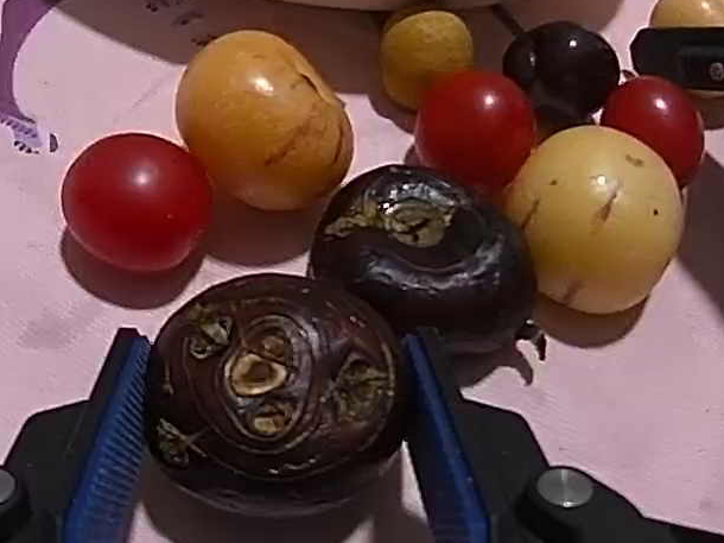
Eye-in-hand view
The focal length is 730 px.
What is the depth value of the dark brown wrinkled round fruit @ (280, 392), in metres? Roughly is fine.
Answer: Approx. 0.10 metres
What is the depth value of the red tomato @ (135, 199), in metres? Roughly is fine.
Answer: Approx. 0.14 metres
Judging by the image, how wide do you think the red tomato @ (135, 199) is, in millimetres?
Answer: Approx. 30 millimetres
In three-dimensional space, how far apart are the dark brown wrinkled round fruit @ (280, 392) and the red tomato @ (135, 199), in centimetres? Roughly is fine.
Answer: Approx. 5 centimetres
